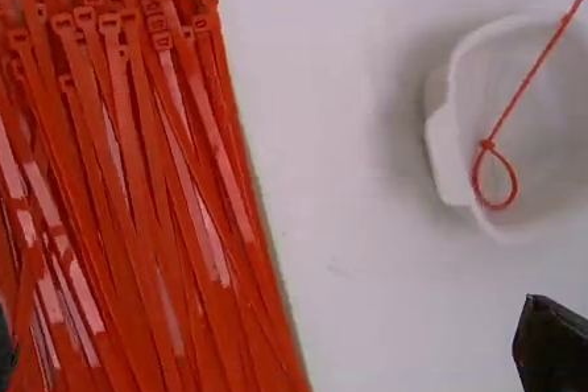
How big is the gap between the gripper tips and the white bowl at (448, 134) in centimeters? The white bowl at (448, 134) is 23.8 cm away.
